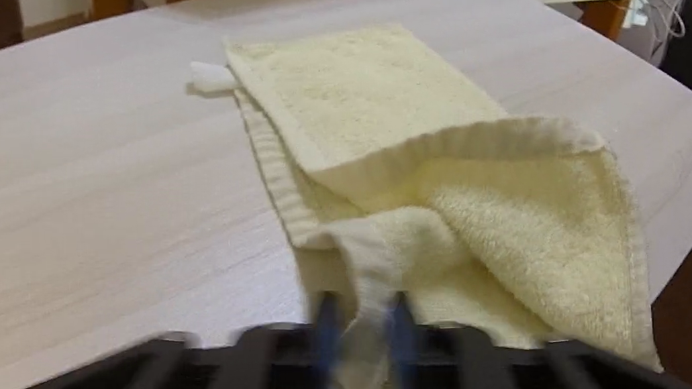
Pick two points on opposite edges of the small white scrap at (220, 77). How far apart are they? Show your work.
Physical size ≈ 2.7 cm
Edges: (191, 77), (236, 77)
Size in pixels = 236 - 191 = 45 px
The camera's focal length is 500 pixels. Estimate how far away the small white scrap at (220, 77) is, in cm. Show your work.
Depth = focal length × physical size / size in pixels = 500 × 2.7 / 45 = 30.0 cm
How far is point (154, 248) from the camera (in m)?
0.183
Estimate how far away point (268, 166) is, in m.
0.226
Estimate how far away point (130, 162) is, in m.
0.218
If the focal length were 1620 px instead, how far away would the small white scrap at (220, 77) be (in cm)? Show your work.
Depth = focal length × physical size / size in pixels = 1620 × 2.7 / 45 = 97.2 cm
